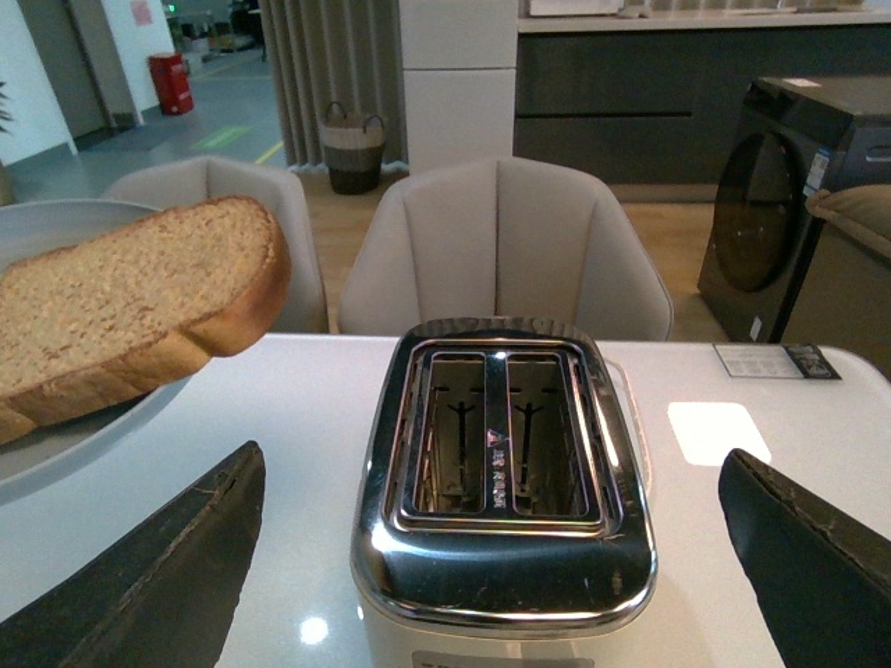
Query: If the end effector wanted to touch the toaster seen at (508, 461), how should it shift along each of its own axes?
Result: 1.0 inches right, then 5.4 inches down, then 6.0 inches forward.
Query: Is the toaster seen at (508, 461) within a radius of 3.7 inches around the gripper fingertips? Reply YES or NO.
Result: NO.
